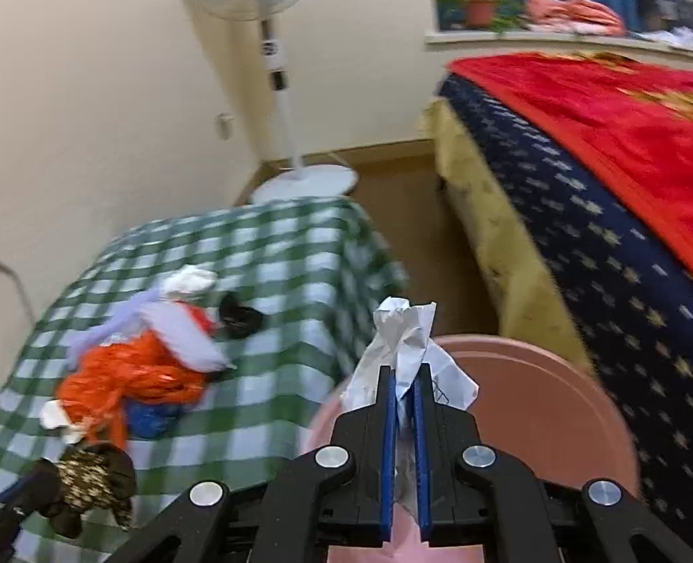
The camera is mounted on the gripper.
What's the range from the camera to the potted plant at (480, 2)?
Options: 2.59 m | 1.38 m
1.38 m
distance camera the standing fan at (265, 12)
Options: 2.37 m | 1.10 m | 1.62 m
1.10 m
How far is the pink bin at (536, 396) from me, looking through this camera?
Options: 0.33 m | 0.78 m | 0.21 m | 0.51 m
0.33 m
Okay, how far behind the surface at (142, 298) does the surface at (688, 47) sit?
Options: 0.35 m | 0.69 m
0.69 m
